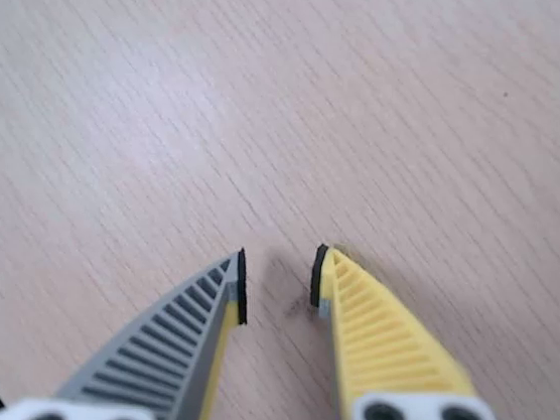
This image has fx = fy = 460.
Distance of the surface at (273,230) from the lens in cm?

~13.0 cm

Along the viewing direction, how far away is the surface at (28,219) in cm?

~14.2 cm

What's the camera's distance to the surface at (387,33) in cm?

~12.0 cm

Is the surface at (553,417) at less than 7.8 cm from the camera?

no

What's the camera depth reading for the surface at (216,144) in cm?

~13.0 cm

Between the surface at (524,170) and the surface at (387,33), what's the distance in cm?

~5.0 cm

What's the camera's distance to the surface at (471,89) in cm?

~11.8 cm

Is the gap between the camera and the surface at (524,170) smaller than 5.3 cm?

no

